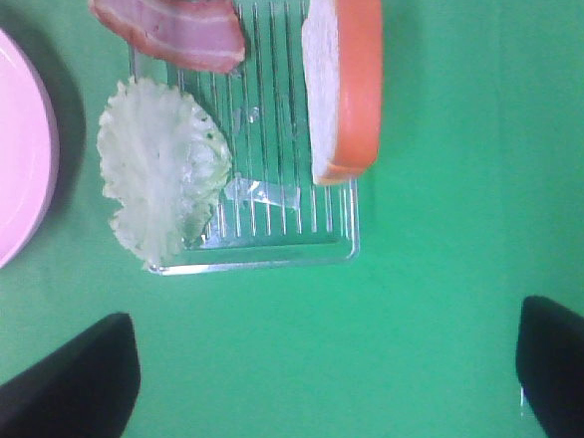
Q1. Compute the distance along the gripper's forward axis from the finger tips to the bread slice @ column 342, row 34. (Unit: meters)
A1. 0.107

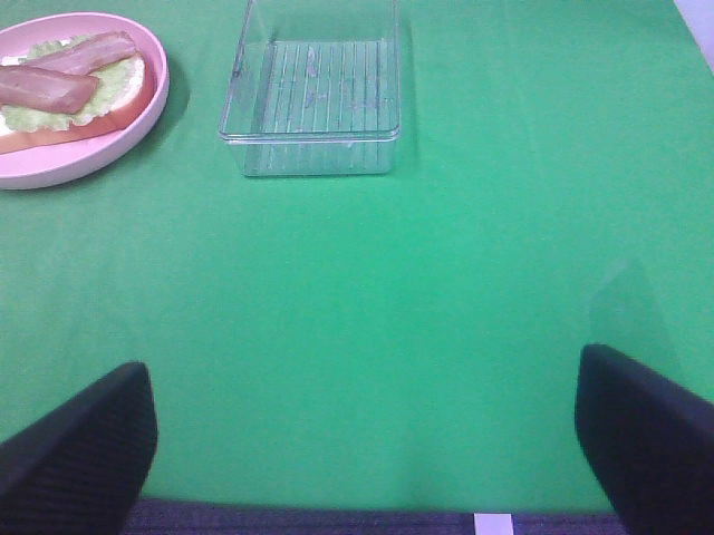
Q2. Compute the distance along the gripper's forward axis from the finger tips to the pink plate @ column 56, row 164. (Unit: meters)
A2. 0.350

